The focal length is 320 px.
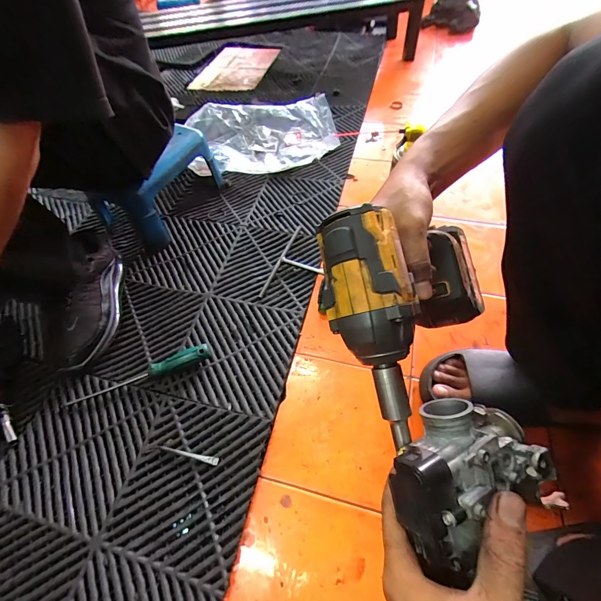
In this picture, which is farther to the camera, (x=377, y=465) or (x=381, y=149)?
(x=381, y=149)

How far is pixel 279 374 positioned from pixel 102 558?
13.14 inches

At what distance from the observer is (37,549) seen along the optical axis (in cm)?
43.0

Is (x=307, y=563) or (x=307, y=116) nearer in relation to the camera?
(x=307, y=563)

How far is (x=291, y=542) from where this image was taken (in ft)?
1.37

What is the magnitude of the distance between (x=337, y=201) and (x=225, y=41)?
42.04 inches

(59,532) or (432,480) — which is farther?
(59,532)

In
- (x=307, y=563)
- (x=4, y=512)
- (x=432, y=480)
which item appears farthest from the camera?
(x=4, y=512)

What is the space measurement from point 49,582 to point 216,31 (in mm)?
1684

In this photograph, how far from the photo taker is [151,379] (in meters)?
0.55

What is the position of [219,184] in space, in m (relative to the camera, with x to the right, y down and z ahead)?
(-0.218, -0.312, 0.860)

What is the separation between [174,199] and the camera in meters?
0.84

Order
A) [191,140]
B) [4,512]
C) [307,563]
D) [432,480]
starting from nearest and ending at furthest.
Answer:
[432,480]
[307,563]
[4,512]
[191,140]

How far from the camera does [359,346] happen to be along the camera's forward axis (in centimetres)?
22.0

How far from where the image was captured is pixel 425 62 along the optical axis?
1.33 metres

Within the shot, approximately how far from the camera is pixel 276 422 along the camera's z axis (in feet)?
1.64

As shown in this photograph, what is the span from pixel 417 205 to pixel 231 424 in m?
0.41

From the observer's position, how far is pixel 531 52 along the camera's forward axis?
1.016 feet

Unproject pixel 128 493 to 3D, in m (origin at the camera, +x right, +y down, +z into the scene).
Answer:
(-0.249, 0.279, 0.463)

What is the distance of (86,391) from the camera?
548 mm

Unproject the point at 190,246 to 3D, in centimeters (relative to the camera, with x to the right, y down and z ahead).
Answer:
(-25.6, -12.5, 74.1)

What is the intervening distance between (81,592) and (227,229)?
65.1 centimetres

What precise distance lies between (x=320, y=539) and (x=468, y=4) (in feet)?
6.46
